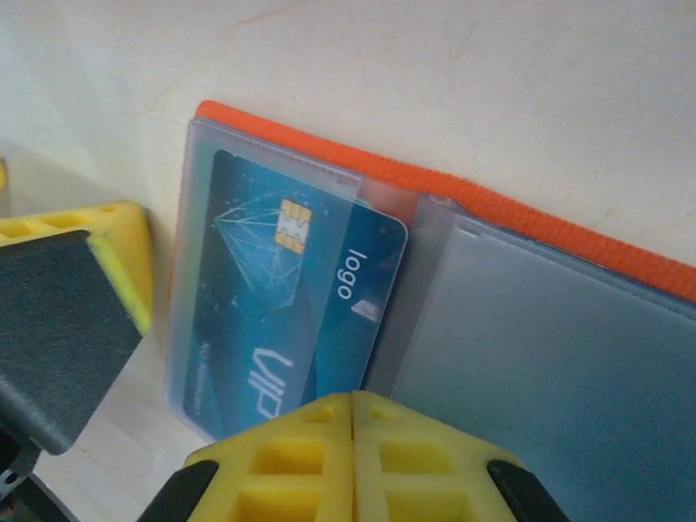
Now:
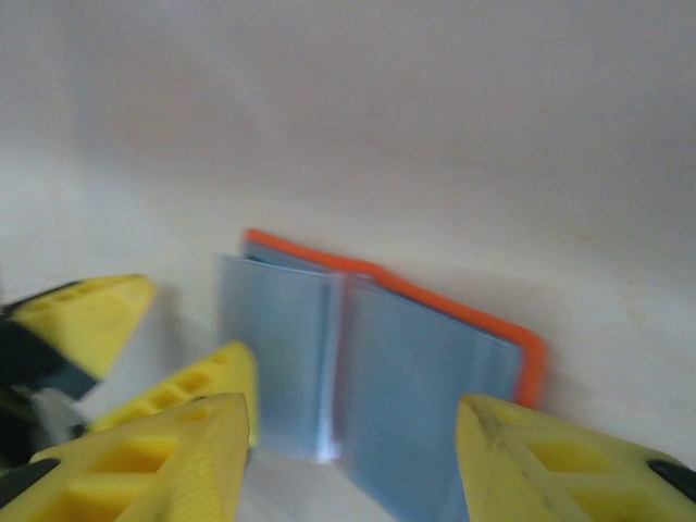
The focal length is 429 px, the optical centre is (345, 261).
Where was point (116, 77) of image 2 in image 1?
out of view
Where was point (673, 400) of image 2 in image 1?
out of view
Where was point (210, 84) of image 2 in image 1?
out of view
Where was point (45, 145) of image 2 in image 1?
out of view
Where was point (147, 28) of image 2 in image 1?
out of view
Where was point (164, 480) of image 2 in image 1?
on the gripper
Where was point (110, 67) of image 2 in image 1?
out of view
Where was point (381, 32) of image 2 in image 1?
out of view
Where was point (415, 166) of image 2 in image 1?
out of view
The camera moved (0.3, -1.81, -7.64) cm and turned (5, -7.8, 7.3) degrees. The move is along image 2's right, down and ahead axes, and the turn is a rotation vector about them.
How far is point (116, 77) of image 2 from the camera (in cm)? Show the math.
Match in image 1: out of view, so can't triangulate
Depth: about 25.5 cm
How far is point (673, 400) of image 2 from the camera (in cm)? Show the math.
Match in image 1: out of view, so can't triangulate
Depth: about 12.2 cm
